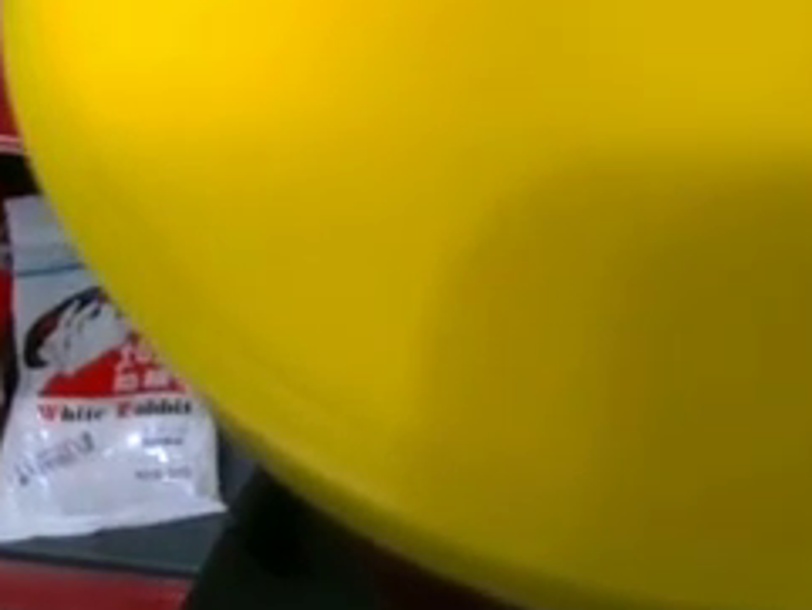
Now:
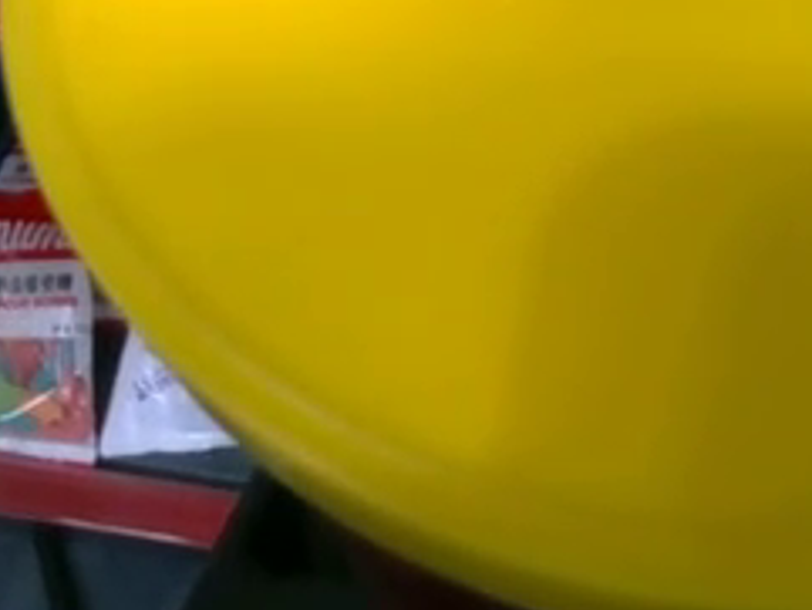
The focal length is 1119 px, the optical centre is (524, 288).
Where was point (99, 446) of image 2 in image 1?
out of view
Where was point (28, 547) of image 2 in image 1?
out of view
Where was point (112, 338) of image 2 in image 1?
out of view
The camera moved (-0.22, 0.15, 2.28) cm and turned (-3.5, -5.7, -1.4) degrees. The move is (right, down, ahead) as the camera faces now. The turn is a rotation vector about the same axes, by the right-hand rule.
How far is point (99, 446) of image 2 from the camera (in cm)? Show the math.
Same point in image 1: out of view, so can't triangulate
Estimated depth ≈ 66.0 cm
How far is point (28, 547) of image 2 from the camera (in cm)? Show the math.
Same point in image 1: out of view, so can't triangulate
Estimated depth ≈ 105.2 cm
